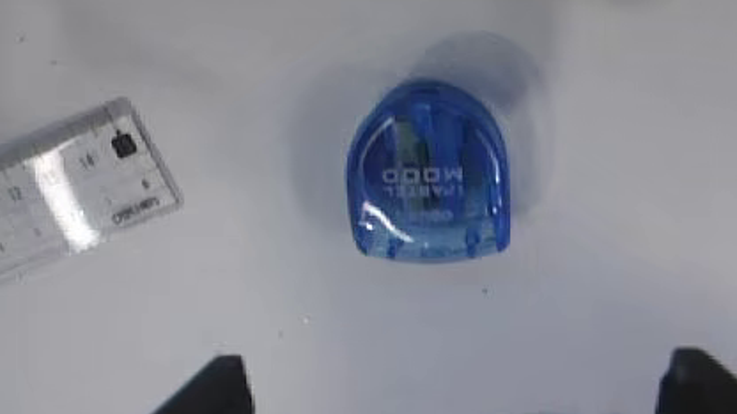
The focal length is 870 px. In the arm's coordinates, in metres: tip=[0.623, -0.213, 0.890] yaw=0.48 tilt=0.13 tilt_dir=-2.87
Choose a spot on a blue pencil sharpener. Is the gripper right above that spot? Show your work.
Blue pencil sharpener: at (427, 165)
Where the gripper would land: (485, 176)
Offset right in the image ≈ -0.013 m
Offset up in the image ≈ 0.003 m
Image right, in the arm's axes = (cos(yaw), sin(yaw)) = (cos(0.48), sin(0.48)) = (0.887, 0.462)
Image up, in the arm's axes = (-sin(yaw), cos(yaw)) = (-0.462, 0.887)
Move = offset right · image right + offset up · image up = -0.013 · (0.887, 0.462) + 0.003 · (-0.462, 0.887) = (-0.013, -0.003) m
Goal = tip + move = (0.623, -0.213) + (-0.013, -0.003) = (0.610, -0.216) m
Distance to move = √((-0.013)² + (-0.003)²) = 0.013 m
Lined up (within 0.02 m)? 0.013 < 0.02, so yes
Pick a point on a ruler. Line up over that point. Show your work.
Ruler: at (38, 200)
Where the gripper would land: (485, 176)
Offset right in the image ≈ -0.113 m
Offset up in the image ≈ -0.017 m
Image right, in the arm's axes = (cos(yaw), sin(yaw)) = (cos(0.48), sin(0.48)) = (0.887, 0.462)
Image up, in the arm's axes = (-sin(yaw), cos(yaw)) = (-0.462, 0.887)
Move = offset right · image right + offset up · image up = -0.113 · (0.887, 0.462) + (-0.017) · (-0.462, 0.887) = (-0.092, -0.067) m
Goal = tip + move = (0.623, -0.213) + (-0.092, -0.067) = (0.531, -0.280) m
Distance to move = √((-0.092)² + (-0.067)²) = 0.114 m
Lined up before moving (within 0.02 m)? 0.114 ≥ 0.02, so no
